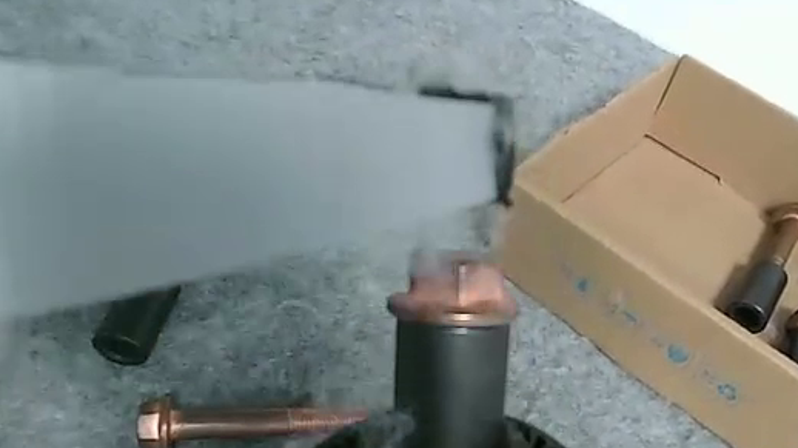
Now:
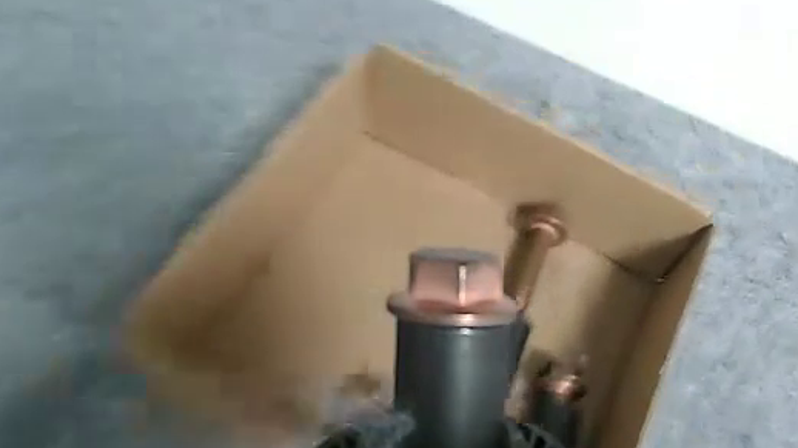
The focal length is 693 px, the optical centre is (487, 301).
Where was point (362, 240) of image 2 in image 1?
[642, 202]
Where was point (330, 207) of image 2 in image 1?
[618, 175]
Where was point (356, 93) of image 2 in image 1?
[654, 95]
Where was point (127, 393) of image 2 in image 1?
hidden
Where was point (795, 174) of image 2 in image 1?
out of view
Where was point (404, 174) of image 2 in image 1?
[675, 167]
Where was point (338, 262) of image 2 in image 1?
[624, 210]
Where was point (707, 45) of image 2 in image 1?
out of view
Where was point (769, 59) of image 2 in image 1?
out of view
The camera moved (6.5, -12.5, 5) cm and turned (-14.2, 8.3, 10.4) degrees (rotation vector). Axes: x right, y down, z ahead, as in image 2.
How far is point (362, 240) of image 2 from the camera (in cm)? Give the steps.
Same point in image 1: (642, 202)
Lens distortion: small
With the camera's turn undone = (642, 202) rotated by (14.2, -8.3, -10.4) degrees = (509, 2)
Parallax in y = 2 - 240 = -238 px
Pixels from centre = 2 - 301 = -299 px
Depth = (focal length * move down - pixels from centre * move ahead) / parallax = (693 * (-12.5) - (-299) * 5) / (-238) = (-8662.5 - (-1495)) / (-238) = -7167.5 / (-238) = 30.1 cm
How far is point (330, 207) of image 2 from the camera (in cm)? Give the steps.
Same point in image 1: (618, 175)
Lens distortion: small
With the camera's turn undone = (618, 175) rotated by (14.2, -8.3, -10.4) degrees = (480, -25)
Parallax in y = -25 - 207 = -232 px
Pixels from centre = -25 - 301 = -326 px
Depth = (focal length * move down - pixels from centre * move ahead) / parallax = (693 * (-12.5) - (-326) * 5) / (-232) = (-8662.5 - (-1630)) / (-232) = -7032.5 / (-232) = 30.3 cm
